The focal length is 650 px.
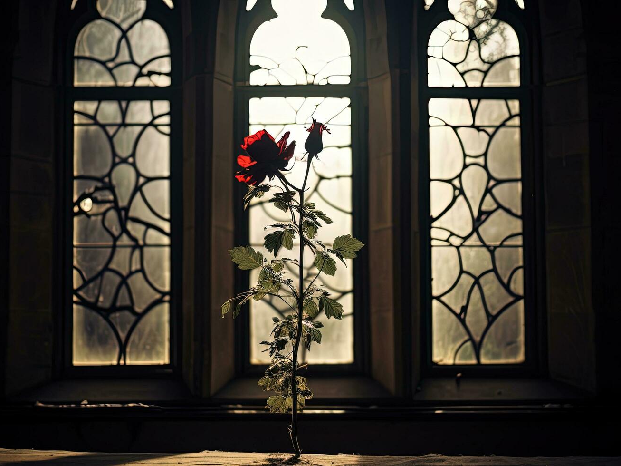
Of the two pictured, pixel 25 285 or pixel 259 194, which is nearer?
pixel 259 194

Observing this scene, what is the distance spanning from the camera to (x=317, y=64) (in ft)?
10.2

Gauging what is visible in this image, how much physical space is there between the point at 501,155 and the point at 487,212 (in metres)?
0.28

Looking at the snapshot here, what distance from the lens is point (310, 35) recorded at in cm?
313

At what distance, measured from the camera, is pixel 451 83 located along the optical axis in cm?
314

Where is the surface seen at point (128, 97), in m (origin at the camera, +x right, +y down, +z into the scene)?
(-0.87, -0.65, 3.13)

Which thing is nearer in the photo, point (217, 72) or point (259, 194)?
point (259, 194)

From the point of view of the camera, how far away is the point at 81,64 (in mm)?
3153

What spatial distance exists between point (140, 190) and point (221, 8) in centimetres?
92

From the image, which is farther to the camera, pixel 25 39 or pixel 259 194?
pixel 25 39

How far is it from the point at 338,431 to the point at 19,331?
1.44 meters

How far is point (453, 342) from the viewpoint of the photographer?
120 inches

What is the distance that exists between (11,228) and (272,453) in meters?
1.54

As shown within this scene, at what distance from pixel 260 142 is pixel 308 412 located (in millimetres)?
1320

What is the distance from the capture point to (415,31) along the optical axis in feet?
9.73

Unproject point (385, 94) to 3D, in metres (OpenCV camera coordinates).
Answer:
(0.33, -0.62, 2.91)

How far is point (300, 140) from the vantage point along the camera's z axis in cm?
304

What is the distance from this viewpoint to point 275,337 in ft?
6.17

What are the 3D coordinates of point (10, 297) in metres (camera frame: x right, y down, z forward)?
(-1.28, 0.28, 2.78)

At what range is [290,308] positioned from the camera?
9.82 ft

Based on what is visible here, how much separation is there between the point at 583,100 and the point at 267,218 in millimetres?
1494
